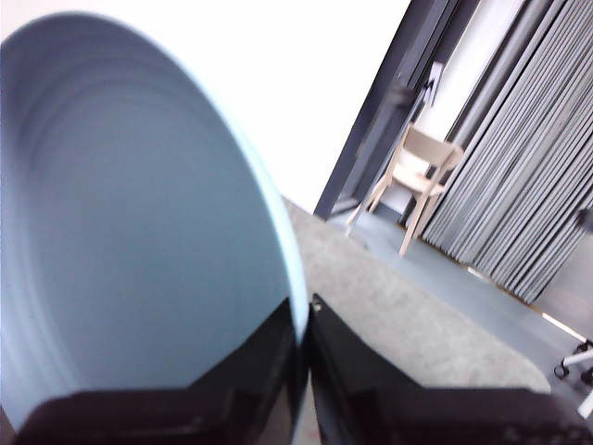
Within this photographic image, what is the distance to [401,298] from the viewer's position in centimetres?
76.8

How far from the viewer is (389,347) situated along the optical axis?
63.1 cm

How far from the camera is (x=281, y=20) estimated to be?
917 mm

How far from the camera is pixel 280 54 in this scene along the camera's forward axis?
970 millimetres

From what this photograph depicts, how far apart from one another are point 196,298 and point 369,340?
0.505 meters

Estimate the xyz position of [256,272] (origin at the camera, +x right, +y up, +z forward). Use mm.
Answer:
(-17, -17, 146)

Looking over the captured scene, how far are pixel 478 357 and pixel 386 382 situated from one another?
28.03 inches

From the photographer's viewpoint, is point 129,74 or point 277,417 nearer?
point 277,417

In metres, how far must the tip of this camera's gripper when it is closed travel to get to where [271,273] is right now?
0.018

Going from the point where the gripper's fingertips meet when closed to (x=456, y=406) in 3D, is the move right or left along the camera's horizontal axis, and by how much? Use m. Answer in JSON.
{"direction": "right", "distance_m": 0.020}

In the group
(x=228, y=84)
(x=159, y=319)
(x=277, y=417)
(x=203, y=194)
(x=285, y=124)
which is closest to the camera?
(x=277, y=417)

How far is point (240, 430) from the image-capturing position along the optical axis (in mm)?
61

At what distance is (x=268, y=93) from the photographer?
1.007 metres

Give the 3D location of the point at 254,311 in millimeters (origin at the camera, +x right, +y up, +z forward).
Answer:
(-18, -32, 150)

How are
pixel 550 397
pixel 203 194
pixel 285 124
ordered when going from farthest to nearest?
pixel 285 124, pixel 203 194, pixel 550 397

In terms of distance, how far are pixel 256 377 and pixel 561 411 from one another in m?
0.051

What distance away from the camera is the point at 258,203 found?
141 millimetres

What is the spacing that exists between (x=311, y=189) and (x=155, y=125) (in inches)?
54.46

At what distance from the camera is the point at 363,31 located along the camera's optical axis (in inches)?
49.73

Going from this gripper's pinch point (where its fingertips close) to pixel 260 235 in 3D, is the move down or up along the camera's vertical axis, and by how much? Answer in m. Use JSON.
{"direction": "up", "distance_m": 0.023}

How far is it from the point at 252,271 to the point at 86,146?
0.088 meters

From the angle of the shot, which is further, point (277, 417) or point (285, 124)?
point (285, 124)

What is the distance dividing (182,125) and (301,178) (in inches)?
49.80

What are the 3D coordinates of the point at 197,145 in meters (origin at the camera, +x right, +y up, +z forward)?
(-0.037, 0.027, 0.148)

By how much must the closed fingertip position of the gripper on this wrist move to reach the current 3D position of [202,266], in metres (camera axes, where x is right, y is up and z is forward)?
(-0.038, 0.011, 0.025)

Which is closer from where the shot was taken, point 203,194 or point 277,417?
point 277,417

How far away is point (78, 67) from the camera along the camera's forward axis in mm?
158
